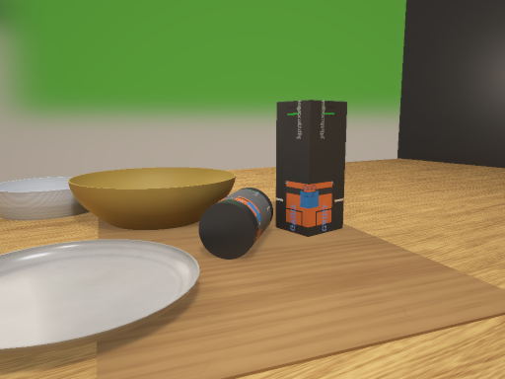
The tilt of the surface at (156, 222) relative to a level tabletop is 40°.
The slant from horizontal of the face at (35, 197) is 87°.
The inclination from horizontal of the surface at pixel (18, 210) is 74°.
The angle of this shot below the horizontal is 9°.
